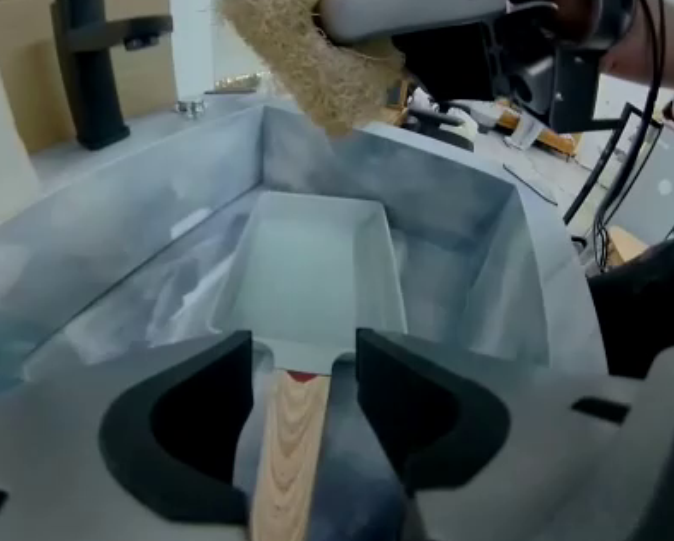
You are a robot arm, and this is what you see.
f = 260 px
So how far away from us is the spot at column 307, row 151 in this picture? In inches, please. Digits only.
Answer: 13
Does the camera see the spot at column 488, row 338 at a greater distance than the spot at column 397, row 184?
Answer: No.
Where along the depth axis is the spot at column 264, row 267, counting from the camera? In inches, please. Digits only.
Answer: 11
Along the viewing direction, how far away is the spot at column 373, row 368? In inches, please. Digits only.
Answer: 3
